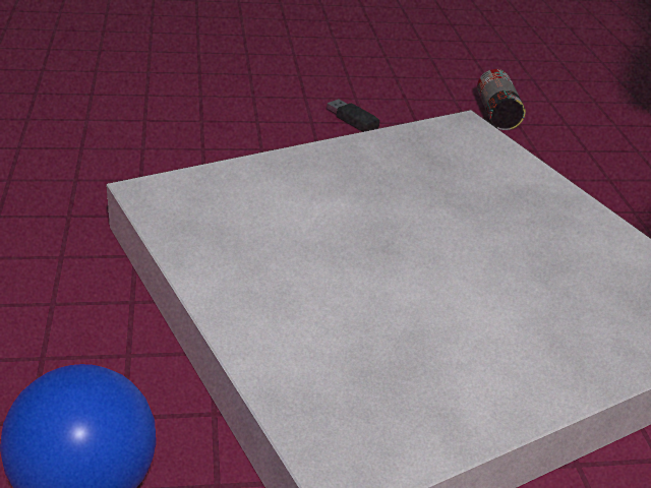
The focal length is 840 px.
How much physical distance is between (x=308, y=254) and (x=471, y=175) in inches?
5.18

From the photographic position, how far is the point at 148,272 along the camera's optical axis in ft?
1.398

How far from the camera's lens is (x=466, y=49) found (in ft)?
2.417

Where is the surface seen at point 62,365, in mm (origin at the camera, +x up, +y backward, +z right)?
(-56, -388, -122)

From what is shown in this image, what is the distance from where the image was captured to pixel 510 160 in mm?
520

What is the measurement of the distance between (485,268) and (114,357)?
0.188m

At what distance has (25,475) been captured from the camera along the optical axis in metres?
0.294

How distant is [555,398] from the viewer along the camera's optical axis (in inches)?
14.00

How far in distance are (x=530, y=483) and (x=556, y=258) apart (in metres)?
0.129

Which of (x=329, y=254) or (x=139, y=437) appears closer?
(x=139, y=437)

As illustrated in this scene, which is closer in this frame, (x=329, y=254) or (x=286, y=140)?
(x=329, y=254)

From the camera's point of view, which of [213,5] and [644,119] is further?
[213,5]

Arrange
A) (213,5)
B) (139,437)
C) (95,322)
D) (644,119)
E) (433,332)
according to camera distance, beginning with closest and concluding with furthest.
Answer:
(139,437) → (433,332) → (95,322) → (644,119) → (213,5)

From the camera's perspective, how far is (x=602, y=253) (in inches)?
17.55

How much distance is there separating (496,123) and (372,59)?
13.9 cm

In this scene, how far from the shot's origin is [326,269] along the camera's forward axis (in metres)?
0.414

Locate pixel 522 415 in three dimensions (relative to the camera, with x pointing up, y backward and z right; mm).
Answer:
(-71, -346, 81)

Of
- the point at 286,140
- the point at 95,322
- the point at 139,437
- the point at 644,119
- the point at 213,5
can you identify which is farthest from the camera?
the point at 213,5

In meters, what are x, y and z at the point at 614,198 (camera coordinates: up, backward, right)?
(0.030, -0.552, 0.191)

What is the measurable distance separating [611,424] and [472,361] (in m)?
0.066

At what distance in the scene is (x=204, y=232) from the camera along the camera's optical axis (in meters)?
0.431

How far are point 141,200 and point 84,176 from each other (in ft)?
0.291

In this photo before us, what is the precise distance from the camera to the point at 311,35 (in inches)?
28.85
